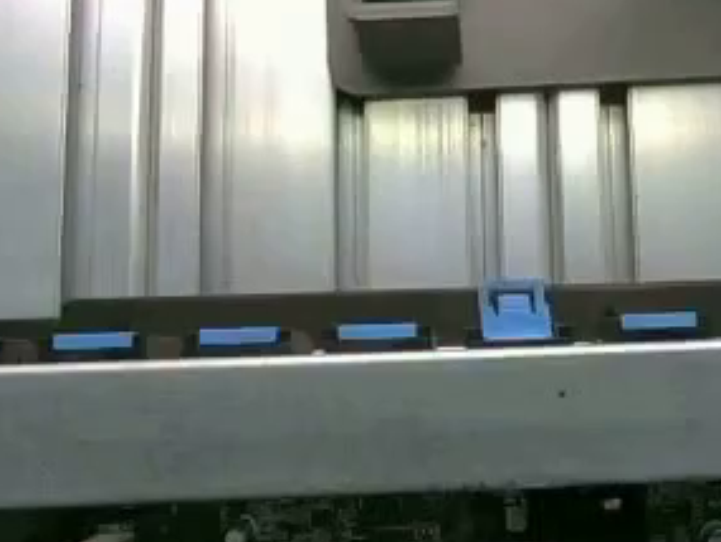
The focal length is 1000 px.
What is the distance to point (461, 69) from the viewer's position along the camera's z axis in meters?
0.277

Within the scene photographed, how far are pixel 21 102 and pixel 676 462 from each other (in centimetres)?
23.3

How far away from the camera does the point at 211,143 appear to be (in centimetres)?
28.8

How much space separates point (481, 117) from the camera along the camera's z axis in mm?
280

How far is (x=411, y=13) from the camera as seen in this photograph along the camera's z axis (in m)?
0.249

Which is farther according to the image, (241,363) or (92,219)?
(92,219)

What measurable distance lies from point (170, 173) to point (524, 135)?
0.327 ft

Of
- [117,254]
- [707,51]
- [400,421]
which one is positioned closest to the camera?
[400,421]

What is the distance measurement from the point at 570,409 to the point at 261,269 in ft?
0.576

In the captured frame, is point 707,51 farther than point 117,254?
No

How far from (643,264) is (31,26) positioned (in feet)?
0.603

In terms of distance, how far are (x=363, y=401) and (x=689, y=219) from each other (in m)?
0.178

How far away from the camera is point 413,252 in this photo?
277 mm

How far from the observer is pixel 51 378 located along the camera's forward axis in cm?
12.2

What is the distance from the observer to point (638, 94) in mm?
272

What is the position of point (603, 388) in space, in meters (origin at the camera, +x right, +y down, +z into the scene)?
(0.028, 0.014, 0.114)

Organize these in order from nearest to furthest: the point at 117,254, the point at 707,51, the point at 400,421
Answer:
the point at 400,421
the point at 707,51
the point at 117,254

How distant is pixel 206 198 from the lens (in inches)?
11.32

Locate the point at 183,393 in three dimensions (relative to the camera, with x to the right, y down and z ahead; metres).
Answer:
(-0.020, 0.014, 0.120)

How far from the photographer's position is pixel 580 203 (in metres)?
0.272

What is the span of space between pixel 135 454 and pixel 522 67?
187 millimetres

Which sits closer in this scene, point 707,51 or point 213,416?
point 213,416

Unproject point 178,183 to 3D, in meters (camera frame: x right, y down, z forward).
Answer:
(-0.050, -0.025, 0.289)
